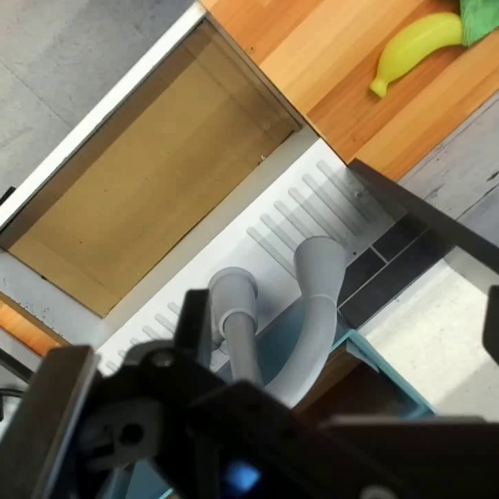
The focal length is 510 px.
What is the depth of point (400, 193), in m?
0.375
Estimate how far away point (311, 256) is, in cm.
35.8
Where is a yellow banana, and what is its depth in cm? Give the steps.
Position in the image: (414, 48)
Edge pixels: (399, 31), (420, 62)
Apparent span = sqrt((420 - 399)^2 + (62 - 31)^2) = 37 px
Physical span: about 3.1 cm
Distance from the camera = focal length * physical span / apparent span = 510 * 3.1 / 37 = 42.7 cm
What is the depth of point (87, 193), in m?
0.552
